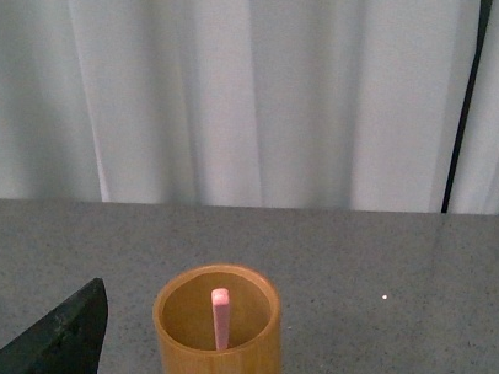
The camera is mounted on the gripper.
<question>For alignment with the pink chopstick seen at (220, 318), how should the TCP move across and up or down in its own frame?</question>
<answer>left by 1.0in / down by 3.8in</answer>
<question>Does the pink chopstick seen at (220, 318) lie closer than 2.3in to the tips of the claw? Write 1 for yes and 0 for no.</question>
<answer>0</answer>
